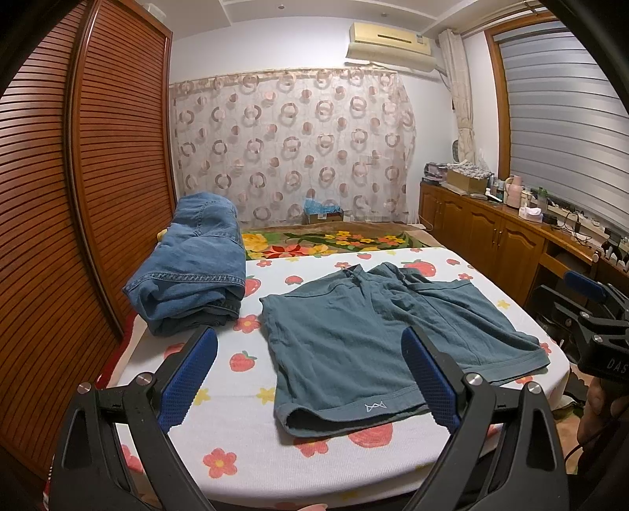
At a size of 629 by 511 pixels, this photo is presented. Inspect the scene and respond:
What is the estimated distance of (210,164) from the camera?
191.5cm

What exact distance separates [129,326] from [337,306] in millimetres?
762

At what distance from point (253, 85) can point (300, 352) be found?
2.211m

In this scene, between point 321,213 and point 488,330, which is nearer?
point 488,330

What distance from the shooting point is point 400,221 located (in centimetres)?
224.3

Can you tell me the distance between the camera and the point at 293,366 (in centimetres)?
25.9

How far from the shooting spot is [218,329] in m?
0.336

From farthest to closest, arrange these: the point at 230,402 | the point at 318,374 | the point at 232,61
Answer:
1. the point at 232,61
2. the point at 318,374
3. the point at 230,402

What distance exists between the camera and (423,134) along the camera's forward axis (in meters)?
1.925

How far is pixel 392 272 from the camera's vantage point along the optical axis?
0.457 meters

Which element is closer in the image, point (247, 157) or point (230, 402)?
point (230, 402)

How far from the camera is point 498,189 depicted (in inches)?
56.11

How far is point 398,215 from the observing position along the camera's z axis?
2.229 meters

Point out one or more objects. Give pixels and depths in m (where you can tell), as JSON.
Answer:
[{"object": "slatted wardrobe", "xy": [79, 177]}, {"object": "strawberry-print sheet", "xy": [236, 393], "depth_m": 0.240}]

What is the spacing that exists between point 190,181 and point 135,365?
6.899 feet

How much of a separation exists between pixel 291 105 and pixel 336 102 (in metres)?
0.398

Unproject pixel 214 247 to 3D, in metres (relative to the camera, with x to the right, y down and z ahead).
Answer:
(-0.139, -0.026, 0.340)

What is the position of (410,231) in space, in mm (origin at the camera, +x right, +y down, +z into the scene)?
(680, -228, 1528)
